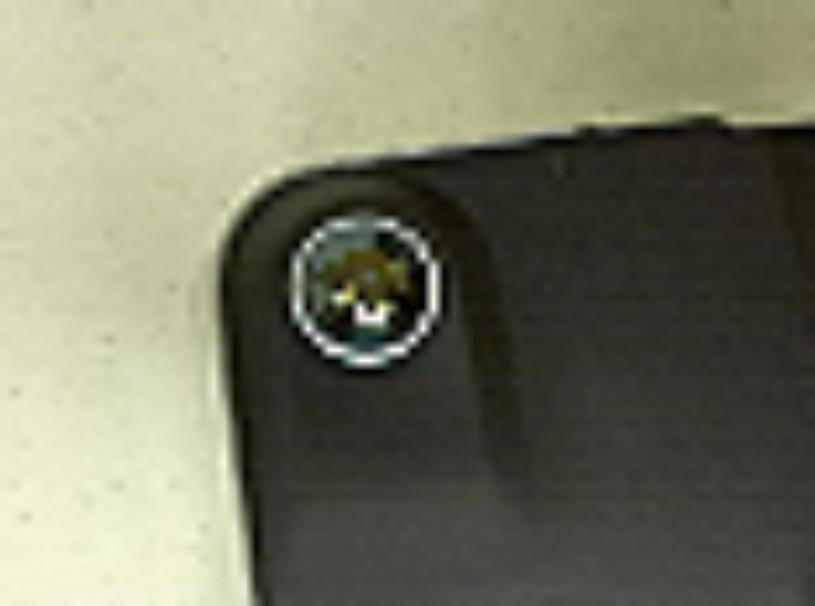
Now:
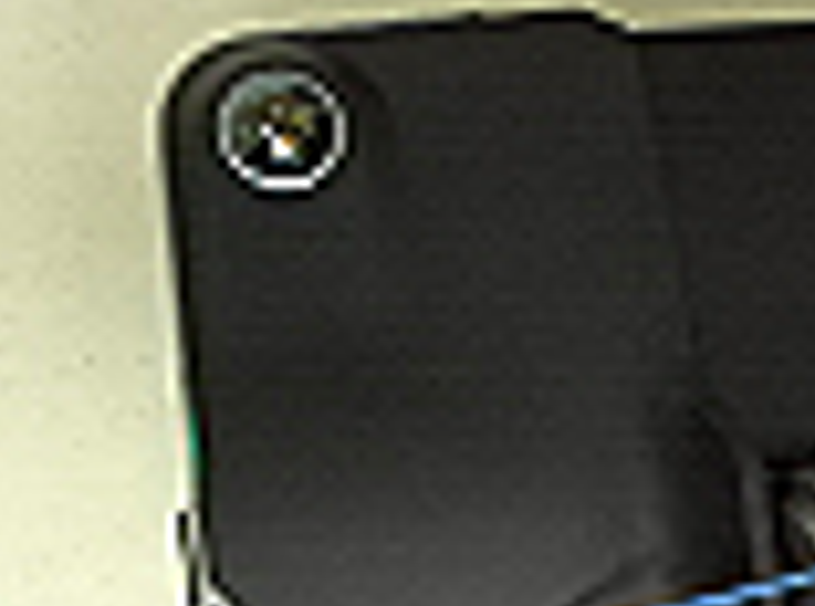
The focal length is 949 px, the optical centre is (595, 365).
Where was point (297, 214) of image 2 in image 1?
[385, 387]
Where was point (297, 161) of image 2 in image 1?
[385, 328]
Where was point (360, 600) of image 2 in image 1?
out of view
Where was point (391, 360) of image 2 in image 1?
[502, 567]
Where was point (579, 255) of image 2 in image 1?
[722, 426]
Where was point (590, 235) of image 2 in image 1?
[734, 399]
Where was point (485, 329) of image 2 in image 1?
[614, 523]
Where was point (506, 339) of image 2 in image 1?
[639, 535]
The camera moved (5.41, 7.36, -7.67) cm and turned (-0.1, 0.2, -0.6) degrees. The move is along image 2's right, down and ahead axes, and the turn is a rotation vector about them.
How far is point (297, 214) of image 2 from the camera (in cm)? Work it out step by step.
Same point in image 1: (385, 387)
Lens distortion: small
Corrected for the turn = (385, 387) rotated by (0.1, -0.2, 0.6) degrees = (381, 383)
Parallax in y = 383 - 214 = 169 px
Pixels from centre = 383 - 365 = 18 px
Depth = (focal length × move down - pixels from centre × move ahead) / parallax = (949 × 7.36 - 18 × (-7.67)) / 169 = (6984.64 - (-138.06)) / 169 = 7122.7 / 169 = 42.1 cm
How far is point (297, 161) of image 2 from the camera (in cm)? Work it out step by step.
Same point in image 1: (385, 328)
Lens distortion: small
Corrected for the turn = (385, 328) rotated by (0.1, -0.2, 0.6) degrees = (382, 324)
Parallax in y = 324 - 161 = 163 px
Pixels from centre = 324 - 365 = -41 px
Depth = (focal length × move down - pixels from centre × move ahead) / parallax = (949 × 7.36 - (-41) × (-7.67)) / 163 = (6984.64 - 314.47) / 163 = 6670.17 / 163 = 40.9 cm
